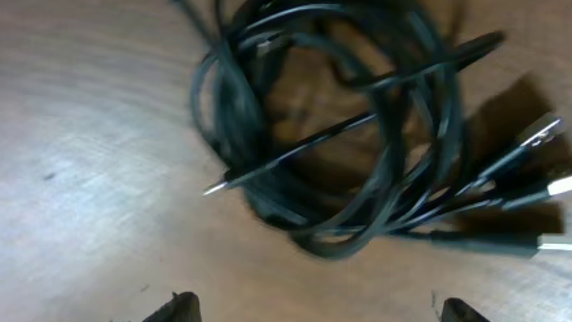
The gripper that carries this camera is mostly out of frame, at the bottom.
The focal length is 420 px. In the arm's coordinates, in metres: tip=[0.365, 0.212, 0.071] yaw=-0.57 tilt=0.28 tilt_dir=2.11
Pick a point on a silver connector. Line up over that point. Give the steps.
Silver connector: at (540, 132)
Spot straight below the gripper: (367, 208)
Offset right in the picture ≈ 0.057 m
Offset up in the picture ≈ 0.028 m
Picture right, in the arm's axes = (cos(yaw), sin(yaw)) = (cos(-0.57), sin(-0.57)) = (0.842, -0.540)
Picture up, in the arm's axes = (-sin(yaw), cos(yaw)) = (0.540, 0.842)
Move = offset right × picture right + offset up × picture up = 0.057 × (0.842, -0.540) + 0.028 × (0.540, 0.842) = (0.063, -0.007) m
Goal = tip + move = (0.365, 0.212) + (0.063, -0.007) = (0.428, 0.205) m
Length of the move = √(0.063² + (-0.007)²) = 0.063 m
Lined up before moving (within 0.02 m)? 0.063 ≥ 0.02, so no
